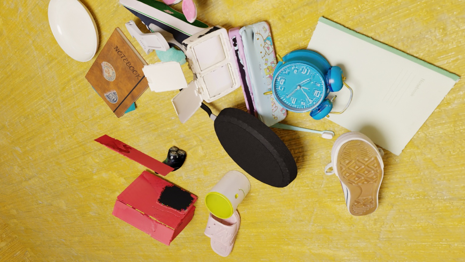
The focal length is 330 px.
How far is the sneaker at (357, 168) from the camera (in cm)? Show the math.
Opposite edges: (354, 131), (354, 215)
Actual size across the line of sight: about 16.9 cm
Size in pixels = 215 - 131 = 84 px
Depth = focal length * actual size / size in pixels = 330 * 16.9 / 84 = 66.4 cm
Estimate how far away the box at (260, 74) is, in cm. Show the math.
Opposite edges: (247, 25), (271, 125)
Actual size across the line of sight: about 21.4 cm
Size in pixels = sqrt((271 - 247)^2 + (125 - 25)^2) = 103 px
Depth = focal length * actual size / size in pixels = 330 * 21.4 / 103 = 68.6 cm
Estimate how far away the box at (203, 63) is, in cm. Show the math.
Opposite edges: (149, 86), (228, 34)
Actual size across the line of sight: about 19.2 cm
Size in pixels = sqrt((228 - 149)^2 + (86 - 34)^2) = 95 px
Depth = focal length * actual size / size in pixels = 330 * 19.2 / 95 = 66.7 cm
